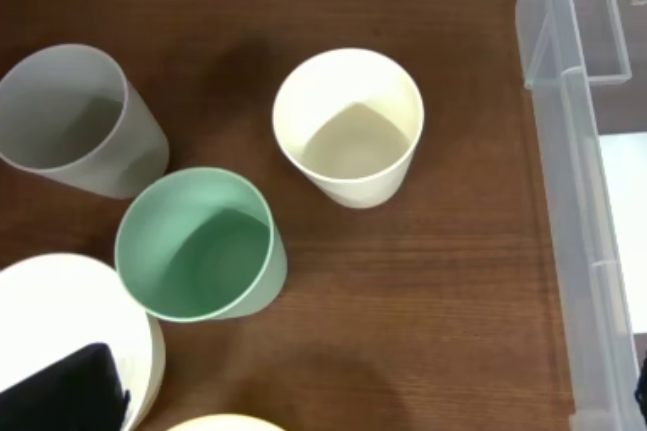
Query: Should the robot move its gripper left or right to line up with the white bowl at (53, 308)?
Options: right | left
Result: left
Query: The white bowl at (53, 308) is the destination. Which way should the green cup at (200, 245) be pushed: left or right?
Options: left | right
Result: left
